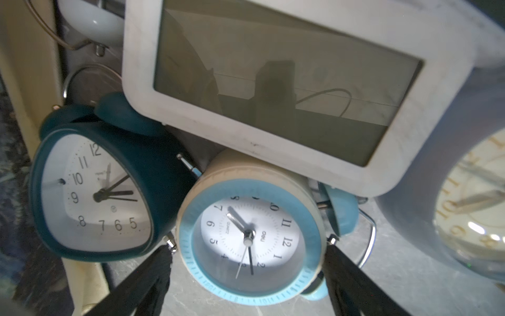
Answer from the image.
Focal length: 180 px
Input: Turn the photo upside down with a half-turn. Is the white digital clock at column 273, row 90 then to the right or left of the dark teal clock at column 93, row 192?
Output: Left.
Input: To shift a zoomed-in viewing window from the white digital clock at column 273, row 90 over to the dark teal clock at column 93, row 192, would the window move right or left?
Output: Left.
